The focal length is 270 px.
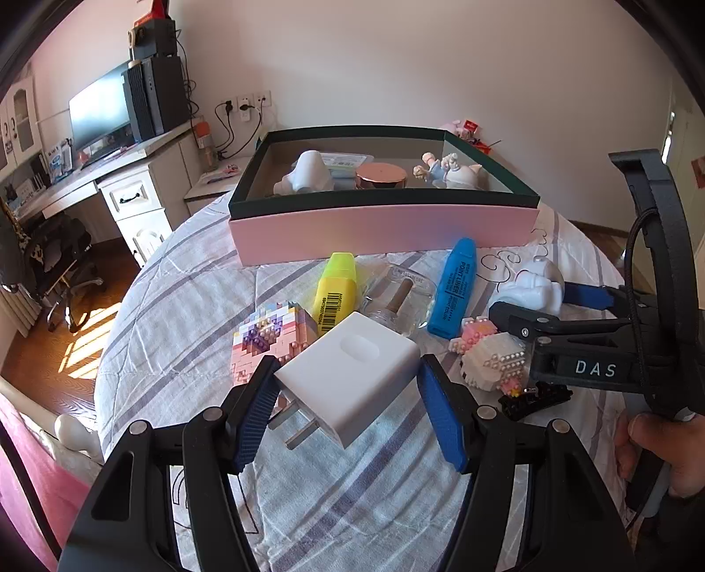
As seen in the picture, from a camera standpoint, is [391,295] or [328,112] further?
[328,112]

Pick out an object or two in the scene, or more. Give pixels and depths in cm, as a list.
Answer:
- blue-dressed doll figurine [445,170]: 28.2 cm
- white plug adapter [353,374]: 9.5 cm
- pink brick model [269,339]: 13.5 cm
- striped bedsheet [185,308]: 18.0 cm
- round copper-lidded jar [381,174]: 21.3 cm
- white figurine [309,172]: 23.6 cm

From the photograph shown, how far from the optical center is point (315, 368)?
0.324 ft

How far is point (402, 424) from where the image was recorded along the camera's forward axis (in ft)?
0.416

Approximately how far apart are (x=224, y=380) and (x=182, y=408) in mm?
33

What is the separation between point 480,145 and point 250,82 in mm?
1165

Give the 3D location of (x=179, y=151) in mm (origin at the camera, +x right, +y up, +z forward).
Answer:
(-710, 589, 884)

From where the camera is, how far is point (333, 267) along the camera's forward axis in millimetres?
192

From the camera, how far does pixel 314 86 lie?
3.302ft

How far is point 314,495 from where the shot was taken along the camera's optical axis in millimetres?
100

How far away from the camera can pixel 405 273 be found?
0.682ft

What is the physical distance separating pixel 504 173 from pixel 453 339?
217mm

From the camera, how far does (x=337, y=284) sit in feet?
0.591

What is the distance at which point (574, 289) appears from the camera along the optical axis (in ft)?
0.568

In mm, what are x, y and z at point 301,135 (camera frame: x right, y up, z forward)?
(-66, 225, 345)

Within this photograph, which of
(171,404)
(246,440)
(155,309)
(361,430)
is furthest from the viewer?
(155,309)

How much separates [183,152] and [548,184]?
2.185 meters

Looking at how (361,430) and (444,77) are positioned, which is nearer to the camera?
(361,430)
